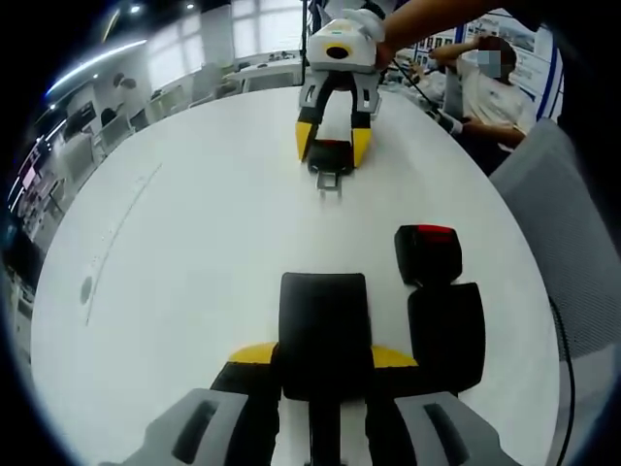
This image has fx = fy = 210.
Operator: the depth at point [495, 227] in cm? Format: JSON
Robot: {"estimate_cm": 18.9}
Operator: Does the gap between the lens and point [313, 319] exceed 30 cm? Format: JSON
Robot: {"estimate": false}
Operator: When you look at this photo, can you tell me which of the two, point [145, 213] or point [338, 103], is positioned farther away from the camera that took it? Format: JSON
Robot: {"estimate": "point [338, 103]"}
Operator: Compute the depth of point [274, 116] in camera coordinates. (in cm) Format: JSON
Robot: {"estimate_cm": 35.2}
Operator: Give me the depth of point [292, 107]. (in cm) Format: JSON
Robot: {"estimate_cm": 38.2}
